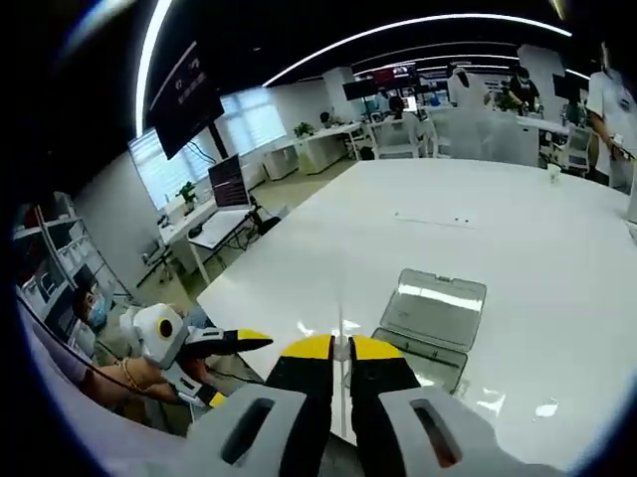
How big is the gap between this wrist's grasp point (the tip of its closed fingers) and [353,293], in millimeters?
343

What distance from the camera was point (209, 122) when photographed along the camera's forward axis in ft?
1.86

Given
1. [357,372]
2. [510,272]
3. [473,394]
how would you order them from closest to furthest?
[357,372]
[473,394]
[510,272]

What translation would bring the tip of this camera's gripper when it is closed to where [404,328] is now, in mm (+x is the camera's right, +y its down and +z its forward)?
(108, 90, 193)

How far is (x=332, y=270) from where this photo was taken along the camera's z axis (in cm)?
54.8

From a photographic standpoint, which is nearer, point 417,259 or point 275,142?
point 417,259

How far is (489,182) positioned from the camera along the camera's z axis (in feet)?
2.14

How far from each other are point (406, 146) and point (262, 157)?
3.78 metres

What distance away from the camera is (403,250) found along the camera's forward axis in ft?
1.72

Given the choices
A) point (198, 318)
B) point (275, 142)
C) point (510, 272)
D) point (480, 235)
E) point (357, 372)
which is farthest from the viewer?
point (275, 142)

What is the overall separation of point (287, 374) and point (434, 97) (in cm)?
653.2

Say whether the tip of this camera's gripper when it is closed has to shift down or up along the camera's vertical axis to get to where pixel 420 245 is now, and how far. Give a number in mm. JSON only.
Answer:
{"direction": "up", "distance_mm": 47}

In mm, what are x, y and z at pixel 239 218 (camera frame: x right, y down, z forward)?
(-398, -103, 810)

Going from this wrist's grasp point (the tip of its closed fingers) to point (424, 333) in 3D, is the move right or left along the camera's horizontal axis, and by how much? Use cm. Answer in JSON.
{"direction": "right", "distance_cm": 13.6}

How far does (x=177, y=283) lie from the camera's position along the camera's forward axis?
91.81 inches

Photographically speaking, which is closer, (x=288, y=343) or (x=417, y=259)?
(x=288, y=343)

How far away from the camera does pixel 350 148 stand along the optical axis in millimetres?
4222

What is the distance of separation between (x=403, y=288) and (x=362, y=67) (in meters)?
6.54

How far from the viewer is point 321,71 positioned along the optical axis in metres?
4.51

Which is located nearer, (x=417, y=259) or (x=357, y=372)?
(x=357, y=372)

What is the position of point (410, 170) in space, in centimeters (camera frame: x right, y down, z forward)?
(37.5, -35.7, 94.2)

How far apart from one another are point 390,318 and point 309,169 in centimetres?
397.7

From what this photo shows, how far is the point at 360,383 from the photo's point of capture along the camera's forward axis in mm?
66

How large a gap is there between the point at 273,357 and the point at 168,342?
0.826ft

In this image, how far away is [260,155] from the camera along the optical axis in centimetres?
449.4

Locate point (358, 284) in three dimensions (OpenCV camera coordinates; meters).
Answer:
(0.057, 0.098, 0.482)

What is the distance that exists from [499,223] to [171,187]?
470.8 cm
